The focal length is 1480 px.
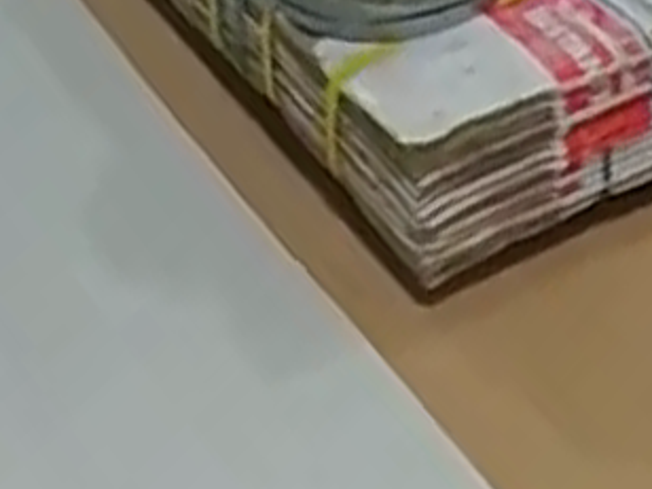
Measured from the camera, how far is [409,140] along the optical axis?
0.843 metres

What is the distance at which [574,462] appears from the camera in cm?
98.6

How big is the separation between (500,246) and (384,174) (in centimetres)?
8.7

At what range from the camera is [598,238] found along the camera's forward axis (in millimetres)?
974

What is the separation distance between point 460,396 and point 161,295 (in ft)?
0.792

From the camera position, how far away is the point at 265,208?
97.3cm

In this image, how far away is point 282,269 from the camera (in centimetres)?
87.0

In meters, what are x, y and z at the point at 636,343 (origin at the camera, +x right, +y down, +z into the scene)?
(0.204, 0.065, 0.979)

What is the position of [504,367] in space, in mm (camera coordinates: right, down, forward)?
(117, 80, 978)

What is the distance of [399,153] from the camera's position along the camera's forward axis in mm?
853

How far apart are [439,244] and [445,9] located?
0.473 ft

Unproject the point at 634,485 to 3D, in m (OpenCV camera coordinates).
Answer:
(0.202, 0.158, 0.982)

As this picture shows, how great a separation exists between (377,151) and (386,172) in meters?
0.014

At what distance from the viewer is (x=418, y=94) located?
0.863 metres

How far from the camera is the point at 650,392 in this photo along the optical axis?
98.2cm

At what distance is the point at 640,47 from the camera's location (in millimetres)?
885
